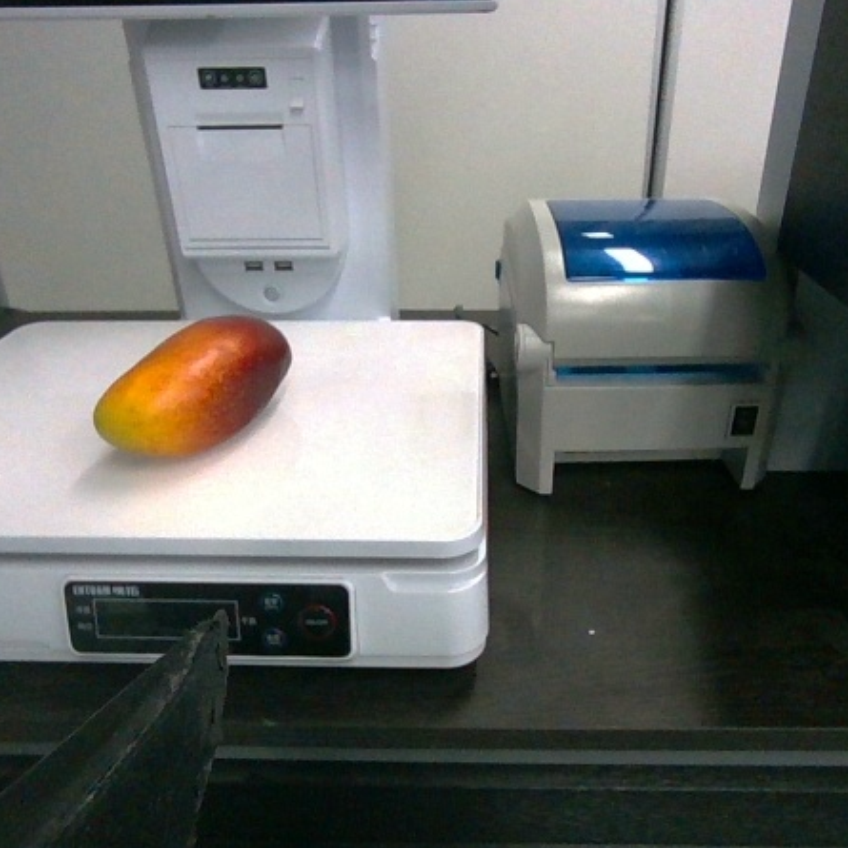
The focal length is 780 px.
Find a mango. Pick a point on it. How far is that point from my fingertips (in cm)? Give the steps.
Where the fingertips would meet: pixel (531, 644), depth ≈ 10.1 cm
Mango: pixel (195, 385), depth ≈ 38.3 cm
Forward = object depth − fingertip depth = 38.3 − 10.1 = 28.2 cm
Right of the fingertips ≈ -14.2 cm
Down from the fingertips ≈ -6.4 cm
Straight-line distance = √(forward² + right² + down²) = √(28.2² + (-14.2)² + (-6.4)²) = 32.2 cm
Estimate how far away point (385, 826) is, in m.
0.40
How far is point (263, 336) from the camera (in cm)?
42.7
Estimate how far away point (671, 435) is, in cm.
51.6
